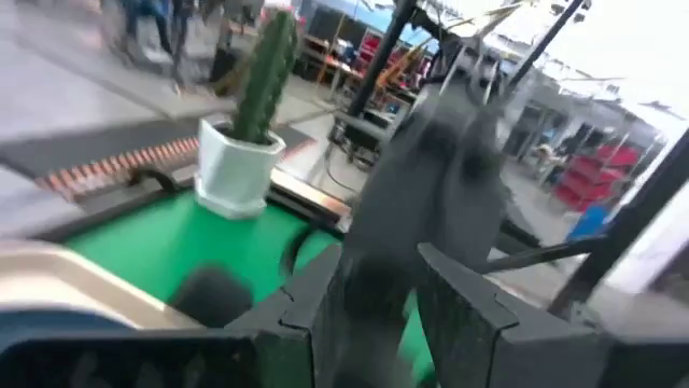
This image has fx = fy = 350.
The 3D distance between point (445,332) and point (94,246) comes to 518 mm.
From the lens, point (445,332) is about 79 mm away.
Measured from the camera, point (393,47) is 1117 mm away.
Seen from the camera, point (661,238) lies at a depth of 3486 mm.
The distance from the camera to point (94,246) is 454 mm.
In camera coordinates, point (146,321) has a depth of 373 mm.
Of point (560,255) and point (205,78), the one sitting further away is point (205,78).
